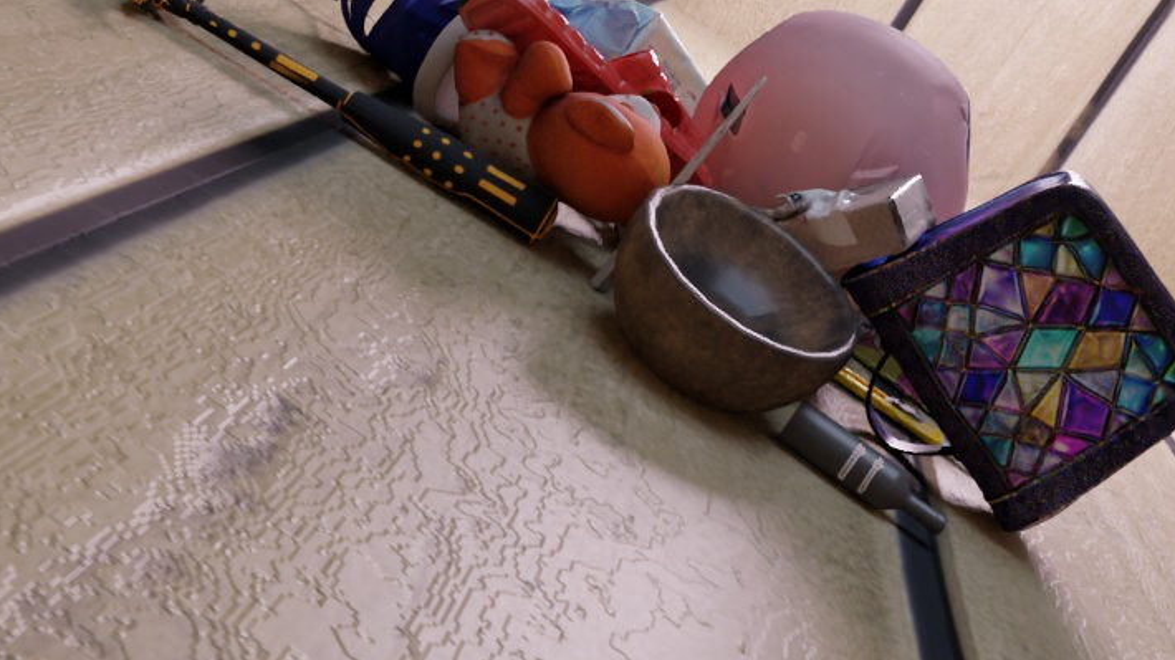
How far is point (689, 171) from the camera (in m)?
0.994
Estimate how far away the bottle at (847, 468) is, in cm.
93.6
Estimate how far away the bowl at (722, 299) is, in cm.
95.8
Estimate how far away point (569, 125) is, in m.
1.012
